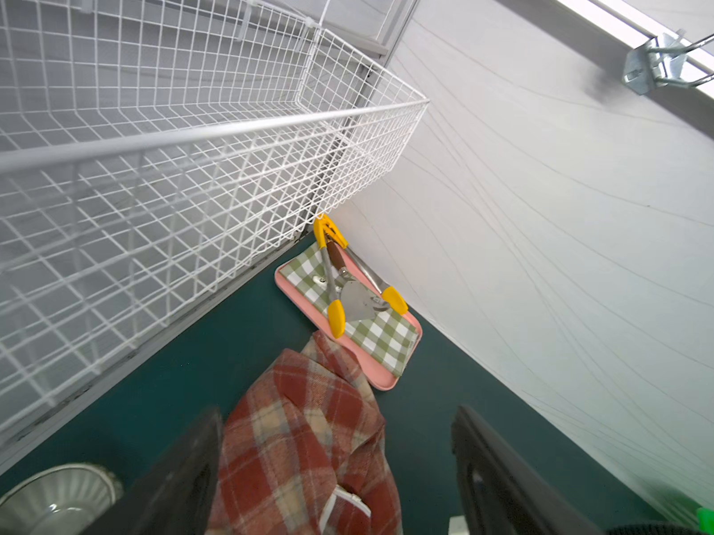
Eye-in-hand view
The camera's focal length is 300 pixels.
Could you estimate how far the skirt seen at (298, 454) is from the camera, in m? I'd say 0.371 m.
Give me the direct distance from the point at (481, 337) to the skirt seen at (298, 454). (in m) I get 0.500 m.
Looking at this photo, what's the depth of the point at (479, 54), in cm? 51.7 cm or so.
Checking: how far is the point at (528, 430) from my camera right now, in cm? I'd estimate 66.6 cm.
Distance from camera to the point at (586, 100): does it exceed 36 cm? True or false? True
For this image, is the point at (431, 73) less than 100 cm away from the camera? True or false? True
